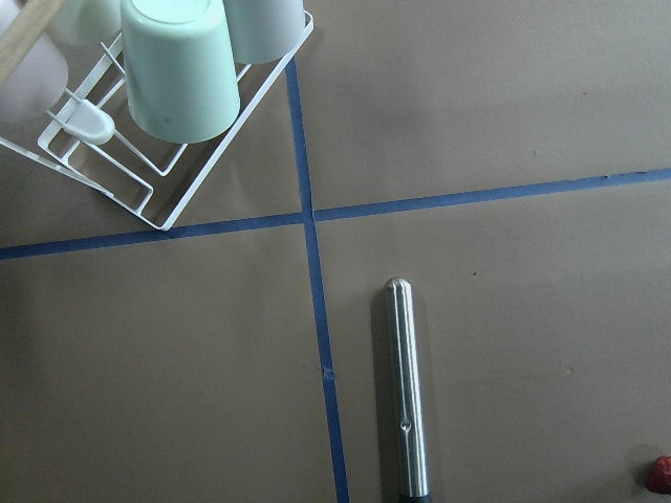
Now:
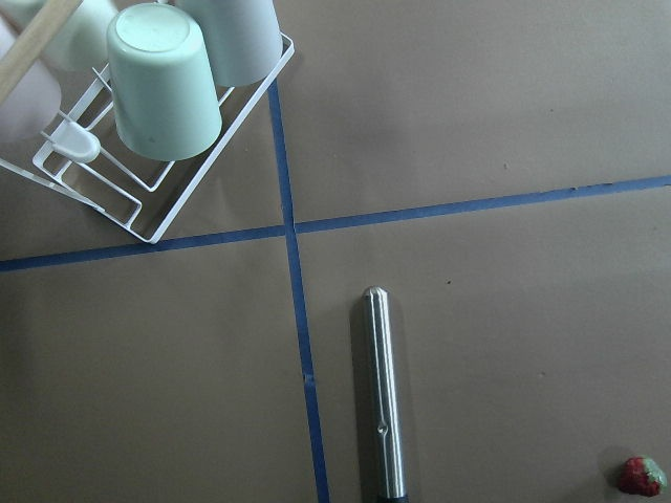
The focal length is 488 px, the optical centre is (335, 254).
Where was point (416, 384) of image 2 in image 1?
[439, 379]
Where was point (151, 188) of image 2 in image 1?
[163, 172]
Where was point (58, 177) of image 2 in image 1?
[64, 160]
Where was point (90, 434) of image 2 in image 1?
[100, 429]
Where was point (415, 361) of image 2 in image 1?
[439, 355]
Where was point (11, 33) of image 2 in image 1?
[15, 3]
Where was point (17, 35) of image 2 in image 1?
[22, 4]
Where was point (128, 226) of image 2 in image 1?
[138, 212]
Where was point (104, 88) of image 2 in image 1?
[112, 65]
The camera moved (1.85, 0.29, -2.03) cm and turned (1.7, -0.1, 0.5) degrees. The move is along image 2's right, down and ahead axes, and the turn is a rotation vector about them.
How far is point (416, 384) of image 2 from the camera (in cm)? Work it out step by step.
Match in image 1: (439, 379)
Lens distortion: small
Without the rotation = (439, 379) rotated by (-1.7, 0.1, -0.5) degrees = (442, 394)
Parallax in x = 442 − 416 = 26 px
Pixels from centre = 442 − 335 = 107 px
Depth = (focal length × move right − pixels from centre × move ahead) / parallax = (488 × 1.85 − 107 × (-2.03)) / 26 = (902.8 − (-217.21)) / 26 = 1120.01 / 26 = 43.1 cm
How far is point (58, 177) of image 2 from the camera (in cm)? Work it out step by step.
Match in image 1: (64, 160)
Lens distortion: small
Without the rotation = (64, 160) rotated by (-1.7, 0.1, -0.5) degrees = (66, 177)
Parallax in x = 66 − 58 = 8 px, too small to triangulate
Depth ≈ 43.6 cm
